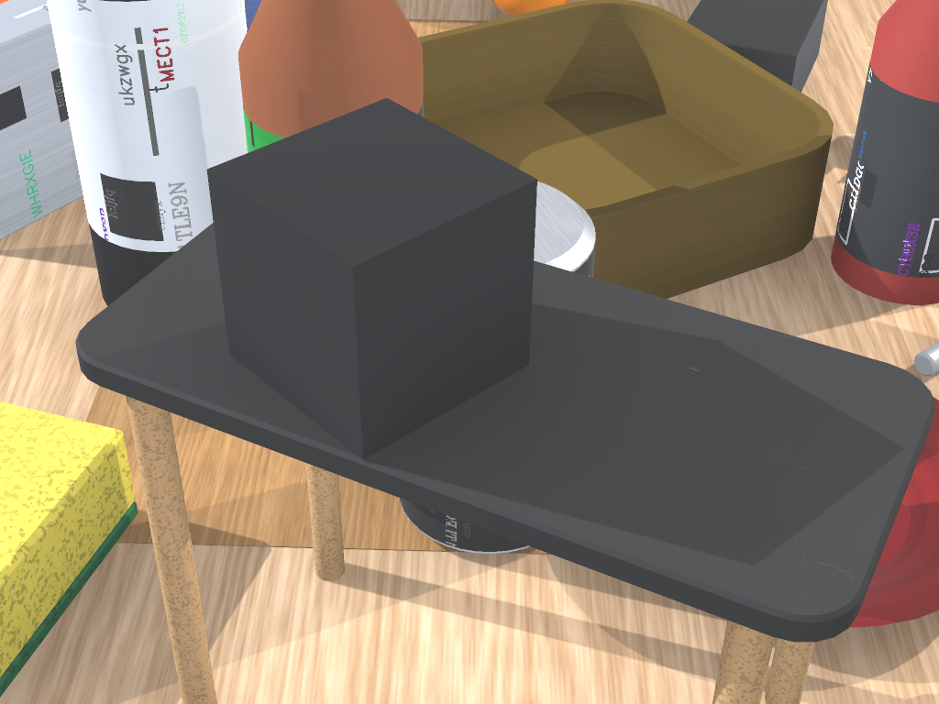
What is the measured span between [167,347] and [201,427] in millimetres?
207

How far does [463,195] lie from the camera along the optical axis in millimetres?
303

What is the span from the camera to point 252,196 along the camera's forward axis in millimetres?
302

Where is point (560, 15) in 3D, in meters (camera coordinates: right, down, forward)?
(0.049, -0.180, 0.737)

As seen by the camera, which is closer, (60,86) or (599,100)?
(60,86)

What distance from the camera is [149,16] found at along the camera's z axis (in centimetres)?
51.2

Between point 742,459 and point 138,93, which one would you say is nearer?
point 742,459

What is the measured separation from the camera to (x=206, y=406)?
0.328m

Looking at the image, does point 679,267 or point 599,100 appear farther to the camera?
point 599,100

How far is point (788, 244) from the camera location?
0.642 m

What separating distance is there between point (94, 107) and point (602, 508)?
0.323 metres

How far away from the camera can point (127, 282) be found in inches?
23.18

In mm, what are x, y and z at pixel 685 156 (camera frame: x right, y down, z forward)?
(112, -102, 717)

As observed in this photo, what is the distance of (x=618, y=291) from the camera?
14.43 inches

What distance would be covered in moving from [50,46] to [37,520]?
0.904ft

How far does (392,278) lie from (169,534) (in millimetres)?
126

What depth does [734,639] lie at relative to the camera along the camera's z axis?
0.294m
